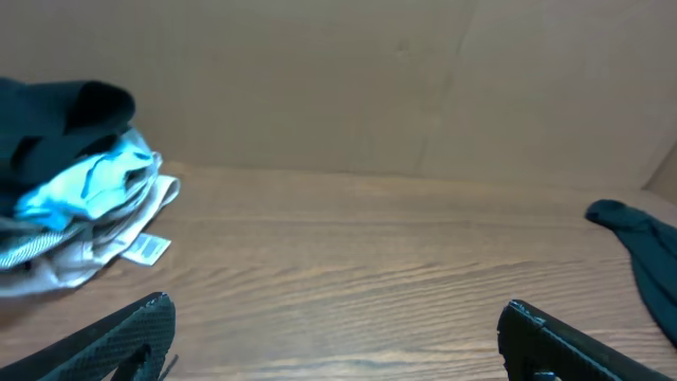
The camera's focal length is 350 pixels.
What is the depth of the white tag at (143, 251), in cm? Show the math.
True span ≈ 3.6 cm
Endpoints: (135, 262), (156, 236)
Span in pixels = √((156 - 135)² + (262 - 236)²) = 33 px
Distance = focal length × true span / span in pixels = 350 × 3.6 / 33 = 38.2 cm
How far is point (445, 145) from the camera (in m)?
0.670
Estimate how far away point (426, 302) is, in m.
0.395
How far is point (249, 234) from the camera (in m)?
0.440
